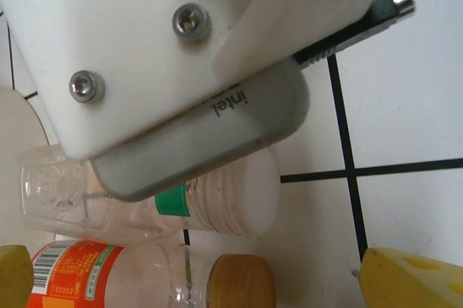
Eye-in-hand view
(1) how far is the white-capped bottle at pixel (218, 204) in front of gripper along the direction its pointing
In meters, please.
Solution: The approach depth from the fingertips to the white-capped bottle at pixel (218, 204) is about 0.045 m.
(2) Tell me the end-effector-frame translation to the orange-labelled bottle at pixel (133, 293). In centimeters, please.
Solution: In the end effector's own frame, reaching the orange-labelled bottle at pixel (133, 293) takes a move of 3.1 cm to the left, 7.3 cm down and 4.9 cm forward.
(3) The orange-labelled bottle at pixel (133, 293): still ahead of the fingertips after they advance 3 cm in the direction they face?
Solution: Yes.
